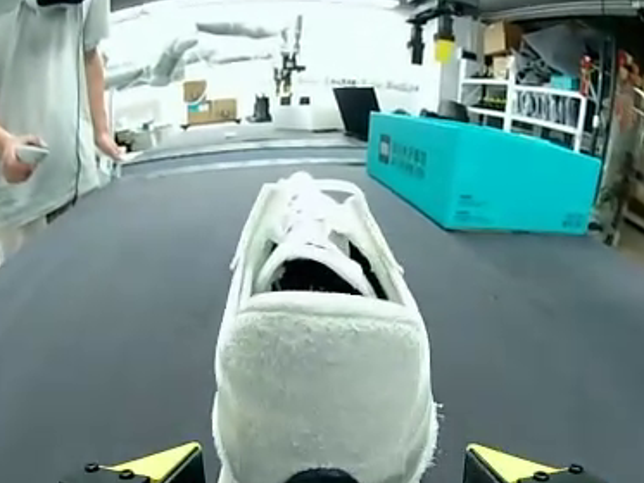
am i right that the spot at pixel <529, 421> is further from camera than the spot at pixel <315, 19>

Nope

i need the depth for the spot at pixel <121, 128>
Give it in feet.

Depth: 12.5 ft.

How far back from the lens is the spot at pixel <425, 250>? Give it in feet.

Around 1.3 ft.

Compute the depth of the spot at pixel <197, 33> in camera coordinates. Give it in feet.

About 4.3 ft from the camera.

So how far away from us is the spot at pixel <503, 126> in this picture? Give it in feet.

12.7 ft, roughly.

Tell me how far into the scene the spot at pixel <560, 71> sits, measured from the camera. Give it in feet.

Roughly 8.5 ft.

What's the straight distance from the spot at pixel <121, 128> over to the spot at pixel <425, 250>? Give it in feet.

Roughly 14.7 ft in a straight line.

